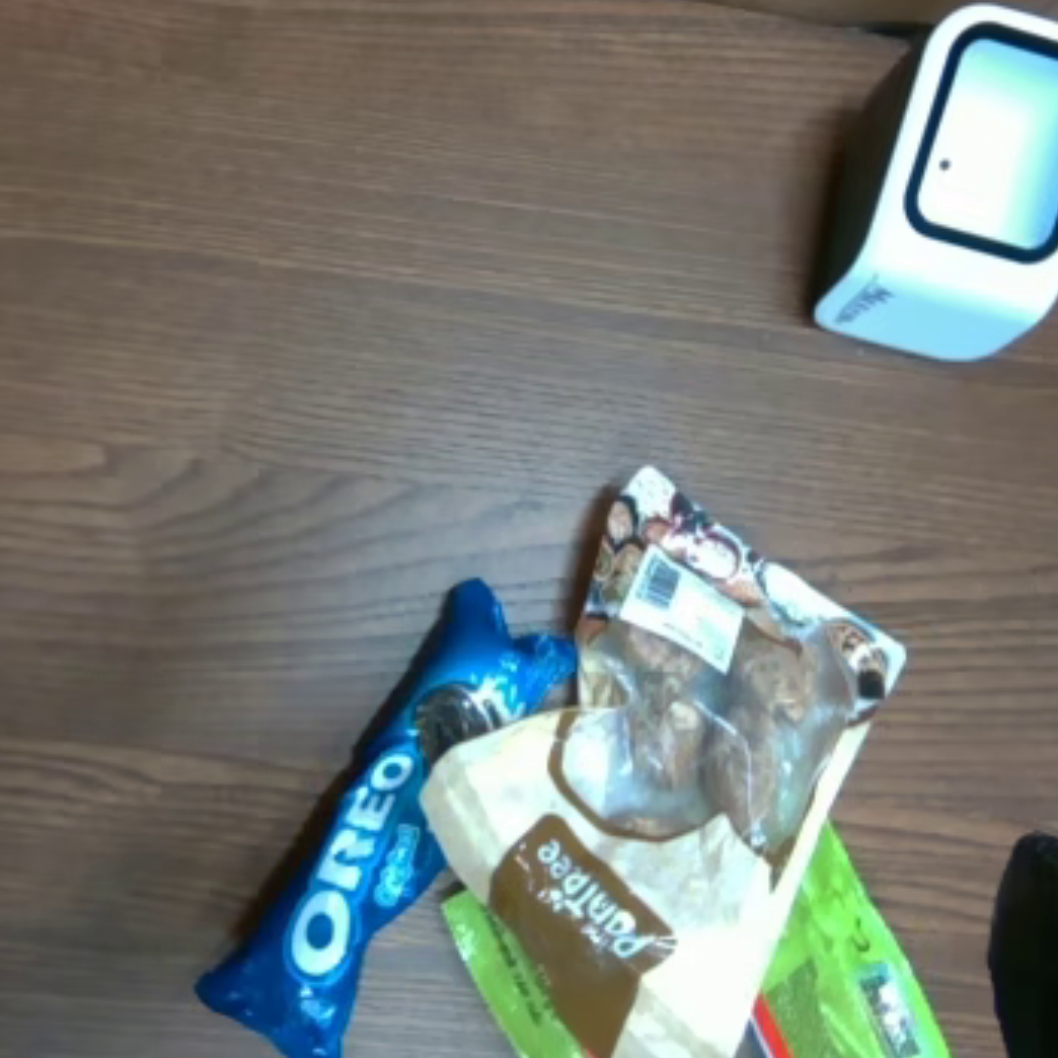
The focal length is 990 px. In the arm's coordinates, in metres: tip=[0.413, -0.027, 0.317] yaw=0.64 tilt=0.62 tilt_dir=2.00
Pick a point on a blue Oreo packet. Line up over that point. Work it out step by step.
Blue Oreo packet: at (281, 983)
Where the gripper would land: (336, 732)
Gap right in the picture ≈ -0.019 m
Gap up in the picture ≈ -0.089 m
Picture right, in the arm's axes = (cos(yaw), sin(yaw)) = (cos(0.64), sin(0.64)) = (0.802, 0.597)
Picture up, in the arm's axes = (-sin(yaw), cos(yaw)) = (-0.597, 0.802)
Move = gap right · picture right + gap up · picture up = -0.019 · (0.802, 0.597) + (-0.089) · (-0.597, 0.802) = (0.038, -0.083) m
Goal = tip + move = (0.413, -0.027) + (0.038, -0.083) = (0.451, -0.110) m
Distance to move = √(0.038² + (-0.083)²) = 0.091 m
Lined up to begin with (within 0.02 m)? 0.091 ≥ 0.02, so no
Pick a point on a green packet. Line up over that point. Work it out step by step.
Green packet: at (840, 1026)
Where the gripper would land: (336, 732)
Gap right in the picture ≈ 0.207 m
Gap up in the picture ≈ -0.117 m
Picture right, in the arm's axes = (cos(yaw), sin(yaw)) = (cos(0.64), sin(0.64)) = (0.802, 0.597)
Picture up, in the arm's axes = (-sin(yaw), cos(yaw)) = (-0.597, 0.802)
Move = gap right · picture right + gap up · picture up = 0.207 · (0.802, 0.597) + (-0.117) · (-0.597, 0.802) = (0.236, 0.030) m
Goal = tip + move = (0.413, -0.027) + (0.236, 0.030) = (0.649, 0.003) m
Distance to move = √(0.236² + 0.030²) = 0.238 m
Lined up to begin with (within 0.02 m)? 0.238 ≥ 0.02, so no
